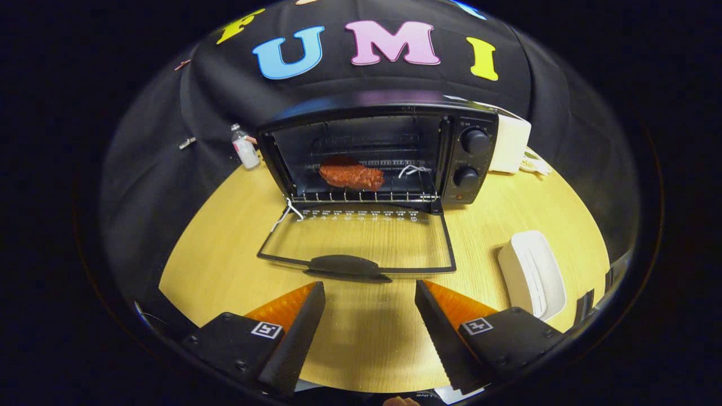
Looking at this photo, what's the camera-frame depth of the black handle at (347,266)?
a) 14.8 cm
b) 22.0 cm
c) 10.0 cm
b) 22.0 cm
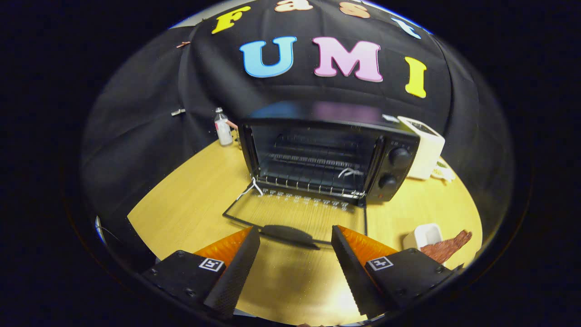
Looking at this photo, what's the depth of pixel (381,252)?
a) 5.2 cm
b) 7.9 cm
b) 7.9 cm
